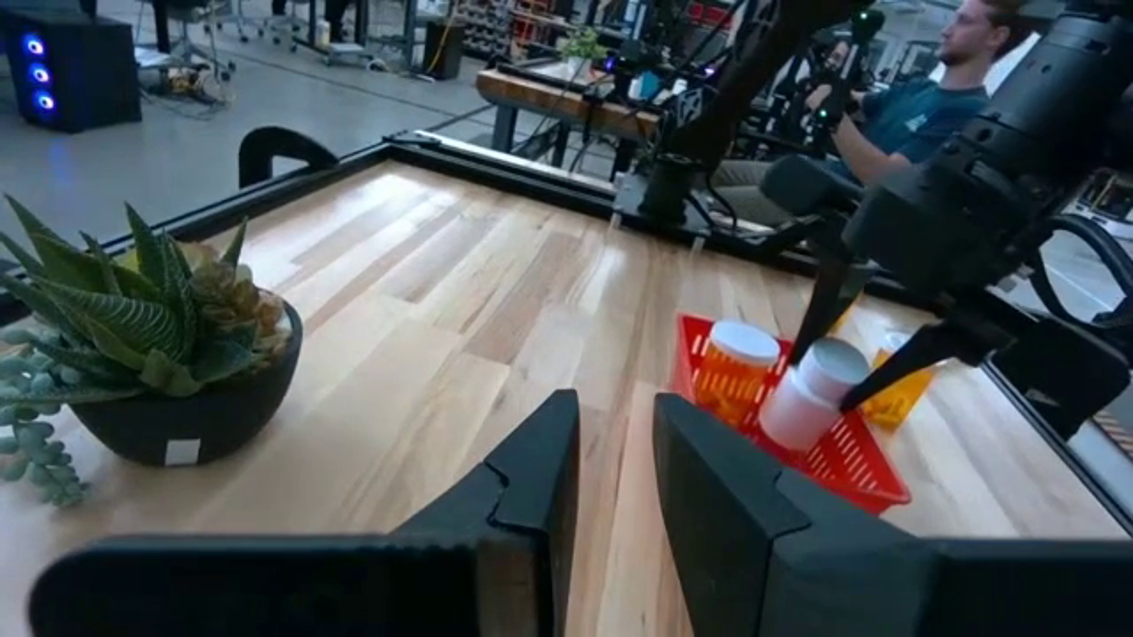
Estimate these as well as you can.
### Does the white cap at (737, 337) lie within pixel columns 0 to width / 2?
no

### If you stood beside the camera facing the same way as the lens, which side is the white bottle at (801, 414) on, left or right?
right

